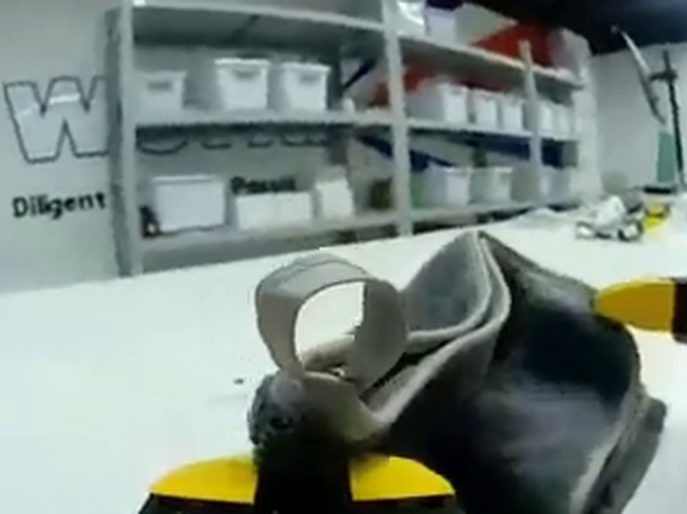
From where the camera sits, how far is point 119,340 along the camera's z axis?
478mm

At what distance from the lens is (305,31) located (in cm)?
244.4

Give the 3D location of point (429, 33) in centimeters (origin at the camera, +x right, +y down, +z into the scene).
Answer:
(61.5, -149.4, 286.2)

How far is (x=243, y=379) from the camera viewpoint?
0.375 m

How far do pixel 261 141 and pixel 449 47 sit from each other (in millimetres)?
1431

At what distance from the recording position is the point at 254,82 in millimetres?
2062

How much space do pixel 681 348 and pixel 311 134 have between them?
2911mm

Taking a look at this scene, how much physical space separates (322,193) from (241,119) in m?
0.801

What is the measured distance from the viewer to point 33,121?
2016 mm

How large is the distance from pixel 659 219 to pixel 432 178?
2400mm

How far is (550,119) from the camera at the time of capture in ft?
12.355

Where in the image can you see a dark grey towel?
[515, 377]

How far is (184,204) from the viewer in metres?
2.215

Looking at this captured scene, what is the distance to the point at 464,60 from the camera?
3159 mm

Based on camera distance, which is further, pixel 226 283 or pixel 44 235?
pixel 44 235

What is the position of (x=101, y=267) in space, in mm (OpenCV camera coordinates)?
(-1332, 67, 2334)

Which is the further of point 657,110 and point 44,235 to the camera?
point 44,235

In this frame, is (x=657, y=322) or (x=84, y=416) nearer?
(x=657, y=322)
